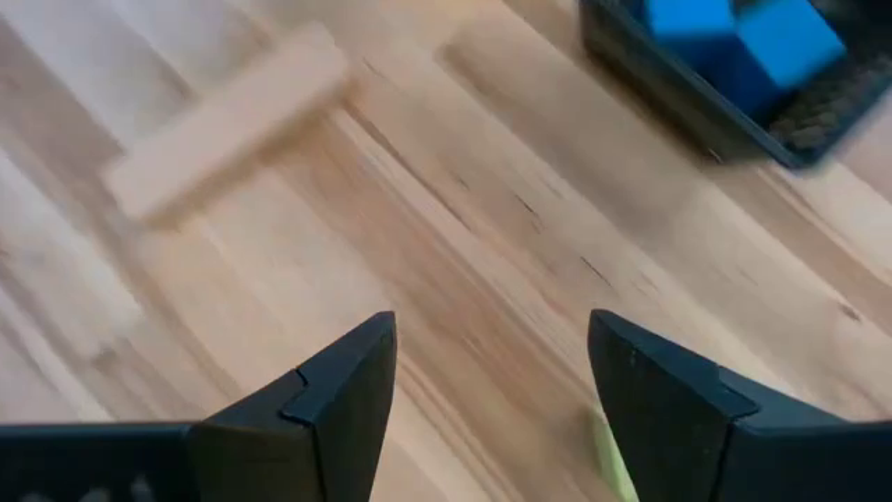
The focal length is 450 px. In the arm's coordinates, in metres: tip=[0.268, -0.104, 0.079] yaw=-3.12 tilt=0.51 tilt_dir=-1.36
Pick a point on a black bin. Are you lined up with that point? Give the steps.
Black bin: at (859, 77)
Where the gripper would land: (498, 324)
Gap right in the image ≈ 0.143 m
Gap up in the image ≈ 0.098 m
Image right, in the arm's axes = (cos(yaw), sin(yaw)) = (cos(-3.12), sin(-3.12)) = (-1.000, -0.022)
Image up, in the arm's axes = (-sin(yaw), cos(yaw)) = (0.022, -1.000)
Move = gap right × image right + gap up × image up = 0.143 × (-1.000, -0.022) + 0.098 × (0.022, -1.000) = (-0.141, -0.101) m
New position = tip + move = (0.268, -0.104) + (-0.141, -0.101) = (0.127, -0.205) m
Length of the move = √((-0.141)² + (-0.101)²) = 0.173 m
Lined up (within 0.02 m)? 0.173 ≥ 0.02, so no
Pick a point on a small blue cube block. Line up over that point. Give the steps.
Small blue cube block: at (691, 27)
Where the gripper would land: (498, 324)
Gap right in the image ≈ 0.076 m
Gap up in the image ≈ 0.114 m
Image right, in the arm's axes = (cos(yaw), sin(yaw)) = (cos(-3.12), sin(-3.12)) = (-1.000, -0.022)
Image up, in the arm's axes = (-sin(yaw), cos(yaw)) = (0.022, -1.000)
Move = gap right × image right + gap up × image up = 0.076 × (-1.000, -0.022) + 0.114 × (0.022, -1.000) = (-0.073, -0.116) m
New position = tip + move = (0.268, -0.104) + (-0.073, -0.116) = (0.195, -0.220) m
Length of the move = √((-0.073)² + (-0.116)²) = 0.137 m
Lined up before the move (within 0.02 m)? 0.137 ≥ 0.02, so no
